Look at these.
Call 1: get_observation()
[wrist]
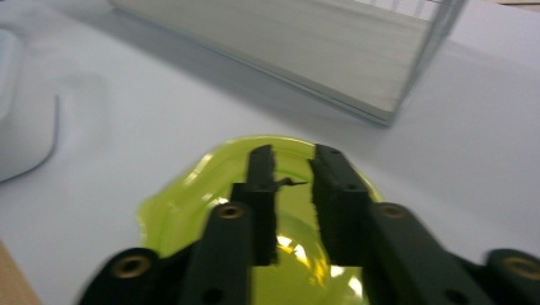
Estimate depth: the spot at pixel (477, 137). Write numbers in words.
Nine inches

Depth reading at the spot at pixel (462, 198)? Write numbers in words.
Seven inches

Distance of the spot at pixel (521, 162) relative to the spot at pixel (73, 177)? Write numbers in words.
Thirteen inches

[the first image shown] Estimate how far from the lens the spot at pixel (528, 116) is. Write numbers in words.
Nine inches

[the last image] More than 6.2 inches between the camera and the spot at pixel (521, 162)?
Yes

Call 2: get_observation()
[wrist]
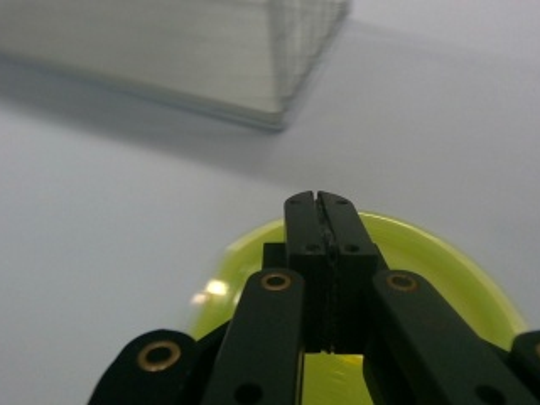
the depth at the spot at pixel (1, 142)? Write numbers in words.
Eleven inches

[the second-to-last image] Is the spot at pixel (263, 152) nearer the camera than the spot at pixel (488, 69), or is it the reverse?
The spot at pixel (263, 152)

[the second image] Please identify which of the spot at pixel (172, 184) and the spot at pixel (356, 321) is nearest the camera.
The spot at pixel (356, 321)

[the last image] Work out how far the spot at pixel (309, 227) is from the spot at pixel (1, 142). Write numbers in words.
Eleven inches

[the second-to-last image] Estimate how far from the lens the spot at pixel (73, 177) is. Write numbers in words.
Nine inches

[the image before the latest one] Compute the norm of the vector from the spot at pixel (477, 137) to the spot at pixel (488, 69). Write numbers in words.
Four inches

